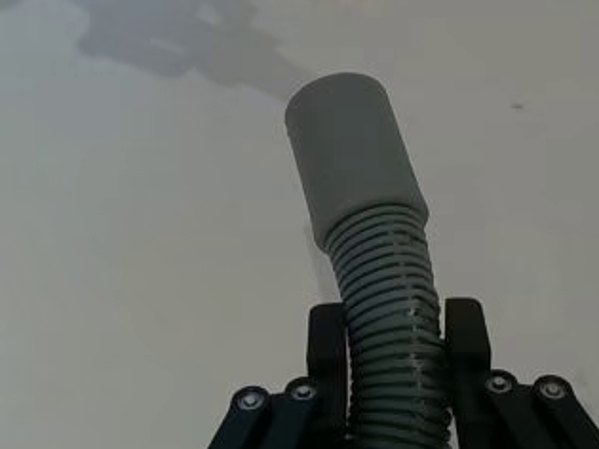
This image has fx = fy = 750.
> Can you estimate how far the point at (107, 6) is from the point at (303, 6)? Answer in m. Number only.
0.104
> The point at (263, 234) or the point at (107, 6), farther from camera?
point at (107, 6)
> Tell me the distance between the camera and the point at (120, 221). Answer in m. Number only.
0.302
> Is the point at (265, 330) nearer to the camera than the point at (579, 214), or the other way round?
point at (265, 330)
